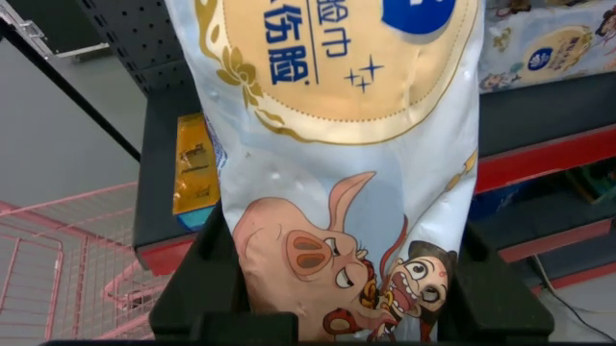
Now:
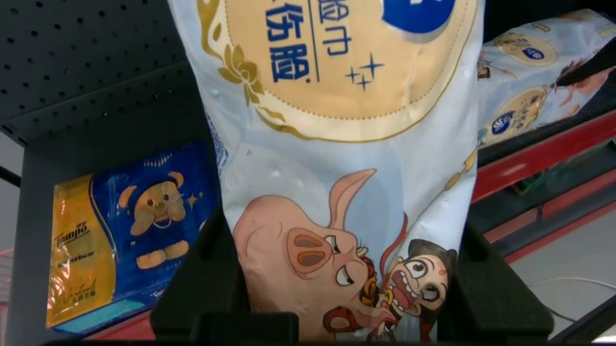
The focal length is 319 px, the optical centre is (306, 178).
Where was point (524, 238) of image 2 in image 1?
[591, 260]
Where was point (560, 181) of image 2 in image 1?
out of view
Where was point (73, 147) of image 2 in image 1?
[184, 97]
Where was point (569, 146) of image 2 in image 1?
out of view
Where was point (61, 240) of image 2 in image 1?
[184, 155]
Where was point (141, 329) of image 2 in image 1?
hidden
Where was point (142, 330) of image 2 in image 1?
hidden
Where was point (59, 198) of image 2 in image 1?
[181, 126]
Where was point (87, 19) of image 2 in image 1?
out of view
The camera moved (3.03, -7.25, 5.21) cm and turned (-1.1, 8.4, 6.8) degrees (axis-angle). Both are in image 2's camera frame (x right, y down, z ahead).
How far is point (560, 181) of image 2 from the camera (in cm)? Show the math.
Match in image 1: out of view, so can't triangulate
Estimated depth ≈ 81.4 cm
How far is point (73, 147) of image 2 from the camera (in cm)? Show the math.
Match in image 1: (184, 97)
Lens distortion: small
Corrected for the turn = (184, 97) rotated by (1.1, -8.4, -6.8) degrees = (116, 103)
Shift in y = 103 − 147 = -44 px
Pixels from centre = 103 − 178 = -75 px
Depth = (focal length × move down − pixels from centre × move ahead) / shift = (319 × (-7.25) − (-75) × 5.21) / (-44) = (-2312.75 − (-390.75)) / (-44) = -1922 / (-44) = 43.7 cm
